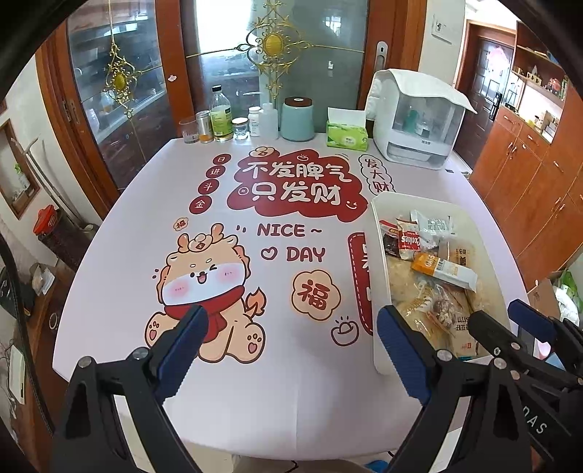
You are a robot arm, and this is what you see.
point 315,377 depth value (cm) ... 27.3
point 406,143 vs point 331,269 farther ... point 406,143
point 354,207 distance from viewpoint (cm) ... 47.7
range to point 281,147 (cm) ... 63.8
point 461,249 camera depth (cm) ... 32.0
